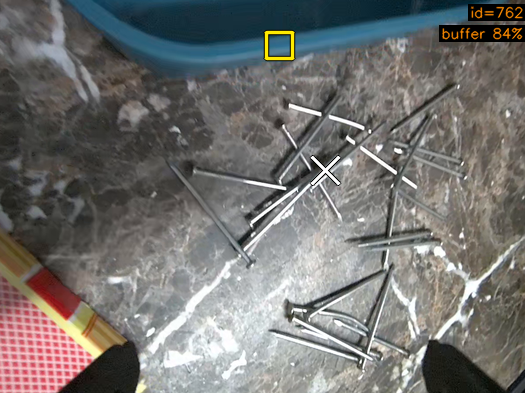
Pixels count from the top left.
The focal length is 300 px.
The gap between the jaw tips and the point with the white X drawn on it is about 4.9 inches.
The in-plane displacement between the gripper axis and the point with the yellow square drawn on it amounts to 0.0 inches to the left and 3.2 inches up.
